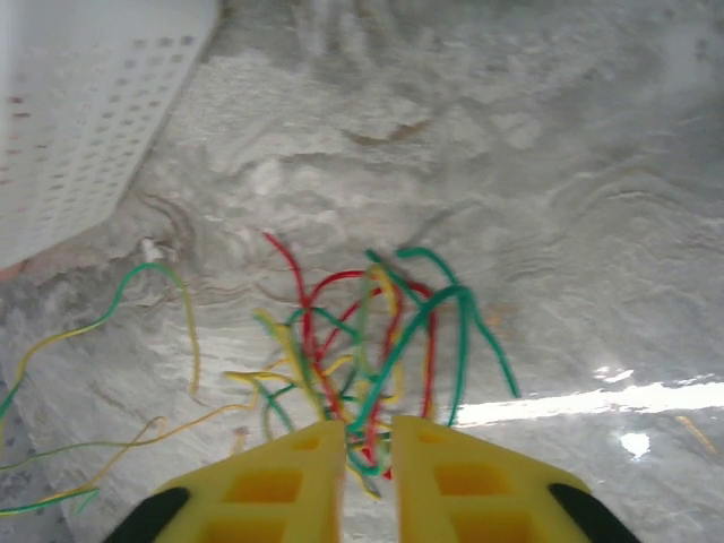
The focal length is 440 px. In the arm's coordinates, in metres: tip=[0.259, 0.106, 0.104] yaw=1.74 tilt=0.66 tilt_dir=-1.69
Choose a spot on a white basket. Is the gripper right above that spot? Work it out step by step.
White basket: at (94, 70)
Where the gripper would land: (514, 310)
Offset right in the image: about -0.140 m
Offset up in the image: about 0.091 m
Image right, in the arm's axes = (cos(yaw), sin(yaw)) = (cos(1.74), sin(1.74)) = (-0.168, 0.986)
Image up, in the arm's axes = (-sin(yaw), cos(yaw)) = (-0.986, -0.168)
Move = offset right * image right + offset up * image up = -0.140 * (-0.168, 0.986) + 0.091 * (-0.986, -0.168) = (-0.066, -0.153) m
Target = tip + move = (0.259, 0.106) + (-0.066, -0.153) = (0.193, -0.047) m
Distance to move = sqrt((-0.066)^2 + (-0.153)^2) = 0.167 m
Lined up (within 0.02 m)? 0.167 >= 0.02, so no
